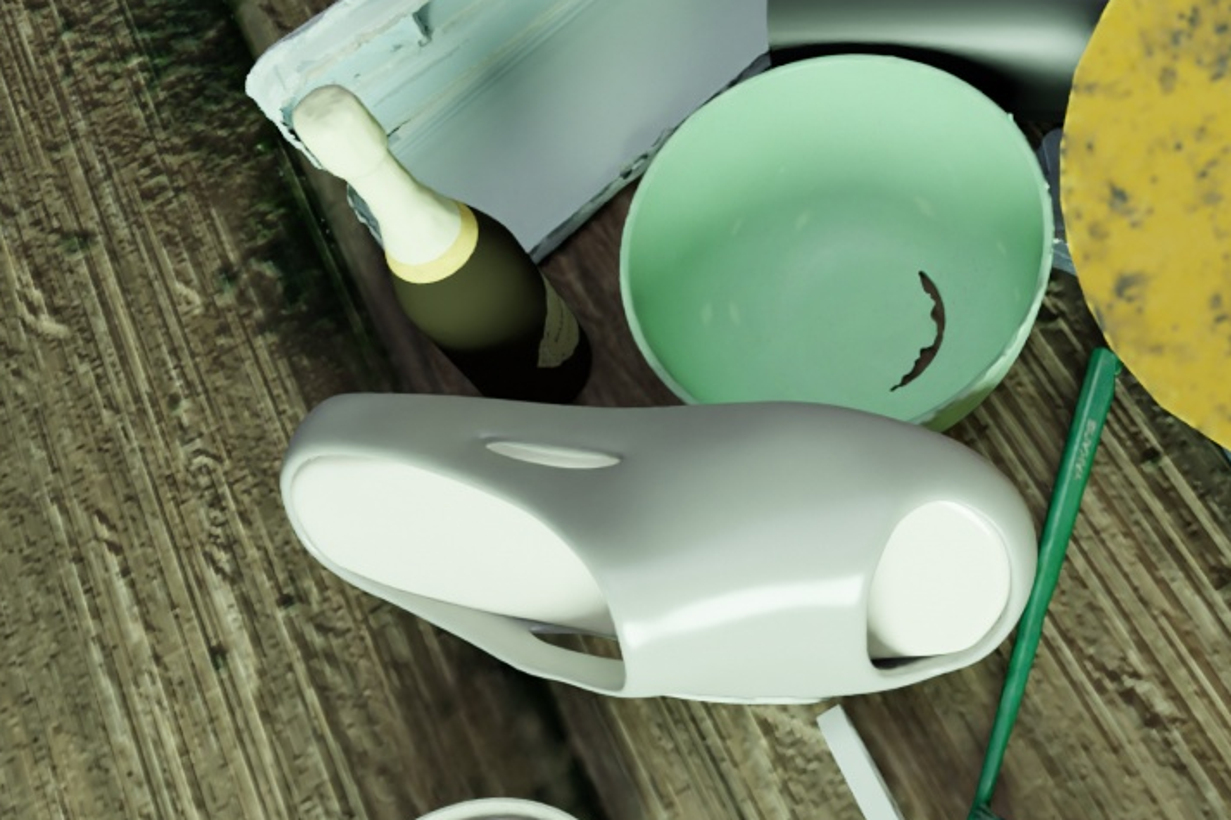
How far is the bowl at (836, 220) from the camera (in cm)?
56.6
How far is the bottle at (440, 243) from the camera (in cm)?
53.5
